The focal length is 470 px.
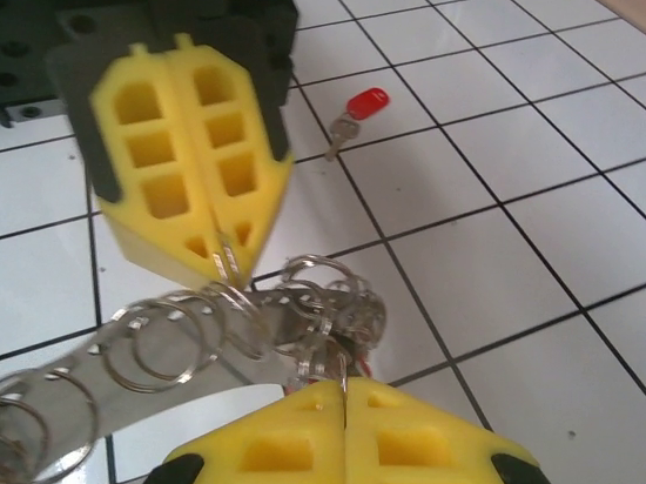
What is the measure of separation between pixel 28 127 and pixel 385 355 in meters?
0.371

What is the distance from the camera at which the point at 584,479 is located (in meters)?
0.244

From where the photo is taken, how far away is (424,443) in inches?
2.80

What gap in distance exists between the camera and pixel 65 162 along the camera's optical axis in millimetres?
389

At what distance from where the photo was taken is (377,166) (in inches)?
15.16

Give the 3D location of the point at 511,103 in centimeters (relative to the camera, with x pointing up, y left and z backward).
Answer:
(13.2, -18.0, -43.5)

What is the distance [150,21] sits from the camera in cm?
12.0

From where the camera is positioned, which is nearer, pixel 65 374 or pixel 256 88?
pixel 65 374

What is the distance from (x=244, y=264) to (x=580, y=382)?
0.247 m

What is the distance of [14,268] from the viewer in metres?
0.327

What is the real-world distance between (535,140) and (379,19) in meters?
0.240

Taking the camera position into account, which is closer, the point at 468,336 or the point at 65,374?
the point at 65,374

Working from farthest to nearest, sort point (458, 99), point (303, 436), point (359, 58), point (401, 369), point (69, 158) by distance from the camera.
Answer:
point (359, 58) > point (458, 99) > point (69, 158) > point (401, 369) > point (303, 436)

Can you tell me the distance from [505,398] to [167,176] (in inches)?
9.38

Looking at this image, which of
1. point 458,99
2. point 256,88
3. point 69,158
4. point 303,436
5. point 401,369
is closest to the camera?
point 303,436

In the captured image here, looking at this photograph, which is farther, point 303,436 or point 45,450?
point 45,450

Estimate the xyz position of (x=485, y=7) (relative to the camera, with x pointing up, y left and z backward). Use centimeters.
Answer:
(28.1, -19.5, -54.3)

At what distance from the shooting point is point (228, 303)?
0.378 ft

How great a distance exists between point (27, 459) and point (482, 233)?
1.009 ft

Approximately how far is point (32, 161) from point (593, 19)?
23.99 inches

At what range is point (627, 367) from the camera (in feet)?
0.919

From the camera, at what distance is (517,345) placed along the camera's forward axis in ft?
0.949

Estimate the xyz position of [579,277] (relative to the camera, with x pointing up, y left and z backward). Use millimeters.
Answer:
(-25, -180, -319)
